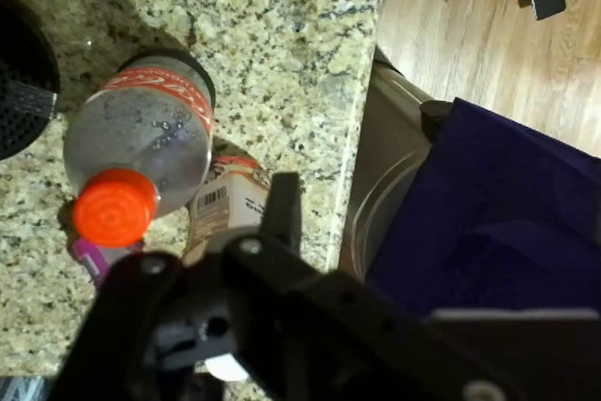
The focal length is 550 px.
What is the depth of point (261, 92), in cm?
44.9
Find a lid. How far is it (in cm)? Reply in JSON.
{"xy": [116, 204], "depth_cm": 22.4}
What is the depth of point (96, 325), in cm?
9.1
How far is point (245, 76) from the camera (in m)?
0.442
